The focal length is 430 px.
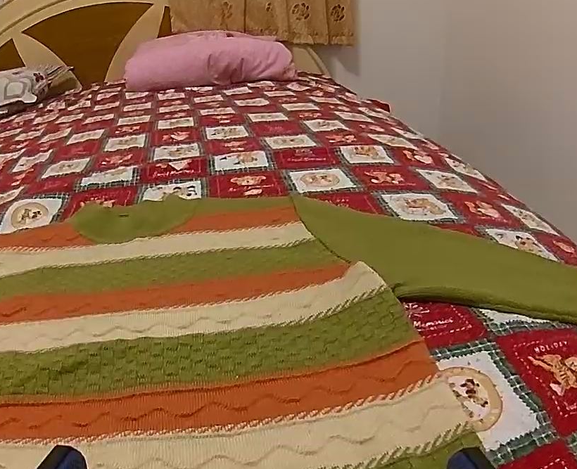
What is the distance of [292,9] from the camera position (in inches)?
66.19

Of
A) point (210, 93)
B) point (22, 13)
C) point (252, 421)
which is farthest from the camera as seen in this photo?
point (22, 13)

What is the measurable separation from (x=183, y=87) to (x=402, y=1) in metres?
1.211

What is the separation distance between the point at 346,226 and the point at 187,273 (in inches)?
6.51

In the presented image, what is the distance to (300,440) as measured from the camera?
0.206 metres

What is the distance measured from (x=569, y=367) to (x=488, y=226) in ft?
0.795

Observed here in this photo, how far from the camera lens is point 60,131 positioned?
0.917 m

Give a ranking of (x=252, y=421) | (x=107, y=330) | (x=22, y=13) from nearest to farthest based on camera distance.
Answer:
(x=252, y=421)
(x=107, y=330)
(x=22, y=13)

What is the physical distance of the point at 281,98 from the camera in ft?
3.588

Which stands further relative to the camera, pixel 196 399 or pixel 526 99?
pixel 526 99

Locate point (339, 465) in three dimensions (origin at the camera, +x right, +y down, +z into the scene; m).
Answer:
(0.027, 0.113, 0.193)

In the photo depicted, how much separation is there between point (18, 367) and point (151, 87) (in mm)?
1193

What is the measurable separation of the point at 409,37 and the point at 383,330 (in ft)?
6.546

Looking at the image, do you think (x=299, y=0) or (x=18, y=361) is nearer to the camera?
(x=18, y=361)

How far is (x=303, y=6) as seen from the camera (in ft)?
5.530

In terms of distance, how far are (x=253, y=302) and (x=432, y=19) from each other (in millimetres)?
2051

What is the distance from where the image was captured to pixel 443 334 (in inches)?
11.46

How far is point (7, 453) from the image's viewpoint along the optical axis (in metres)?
0.183

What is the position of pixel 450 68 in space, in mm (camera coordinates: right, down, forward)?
(787, -849, 1936)

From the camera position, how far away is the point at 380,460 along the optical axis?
0.640ft

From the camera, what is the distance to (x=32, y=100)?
4.229ft

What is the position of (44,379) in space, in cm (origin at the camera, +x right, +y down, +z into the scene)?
(-15.5, 8.6, 23.3)

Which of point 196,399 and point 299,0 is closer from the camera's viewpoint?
point 196,399
